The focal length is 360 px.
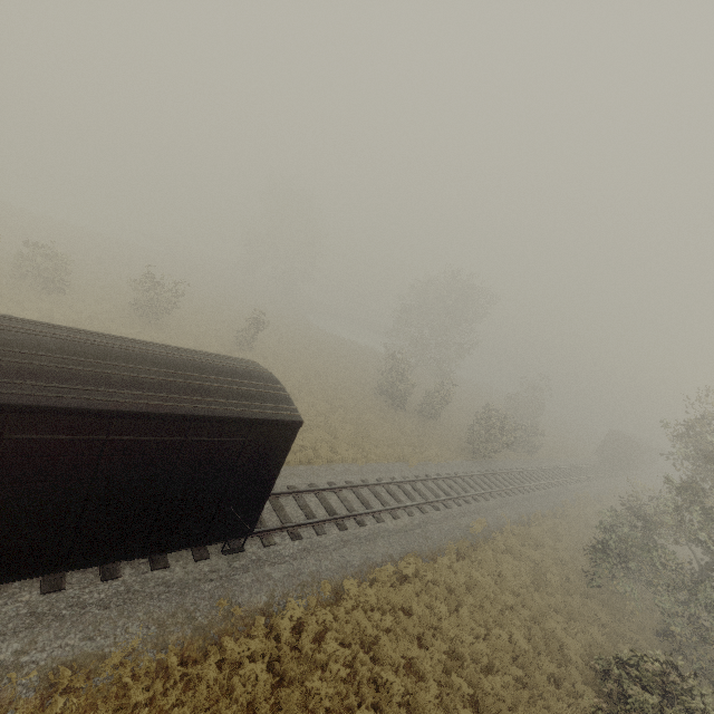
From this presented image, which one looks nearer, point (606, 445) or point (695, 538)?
point (695, 538)

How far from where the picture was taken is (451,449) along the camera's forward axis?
27.1 meters

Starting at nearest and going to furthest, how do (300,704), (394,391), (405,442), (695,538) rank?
(300,704)
(695,538)
(405,442)
(394,391)

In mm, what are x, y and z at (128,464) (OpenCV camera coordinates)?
(-4296, 2027, 6723)

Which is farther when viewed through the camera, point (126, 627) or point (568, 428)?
point (568, 428)

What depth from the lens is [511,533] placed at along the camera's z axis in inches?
747

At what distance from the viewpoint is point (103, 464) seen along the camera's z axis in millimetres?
6438

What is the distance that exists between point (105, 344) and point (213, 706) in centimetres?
763

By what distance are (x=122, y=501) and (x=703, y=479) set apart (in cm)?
2079

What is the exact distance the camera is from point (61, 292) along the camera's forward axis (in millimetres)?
22188

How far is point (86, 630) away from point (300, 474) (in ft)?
28.9

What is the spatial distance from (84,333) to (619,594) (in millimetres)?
26336

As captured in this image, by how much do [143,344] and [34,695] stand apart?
6.72 meters

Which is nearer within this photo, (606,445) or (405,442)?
(405,442)

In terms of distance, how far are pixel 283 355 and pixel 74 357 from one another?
982 inches

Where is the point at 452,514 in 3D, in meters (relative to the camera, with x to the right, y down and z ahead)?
(4.74, 7.84, 17.73)

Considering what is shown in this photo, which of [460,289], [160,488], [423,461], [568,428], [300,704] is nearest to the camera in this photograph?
[160,488]

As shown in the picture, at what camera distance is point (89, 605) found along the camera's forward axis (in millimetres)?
7641

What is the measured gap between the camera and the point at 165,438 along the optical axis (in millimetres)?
6891

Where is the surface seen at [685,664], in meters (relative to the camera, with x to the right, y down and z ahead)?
(13.68, 12.80, 14.87)

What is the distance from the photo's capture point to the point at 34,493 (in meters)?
5.97
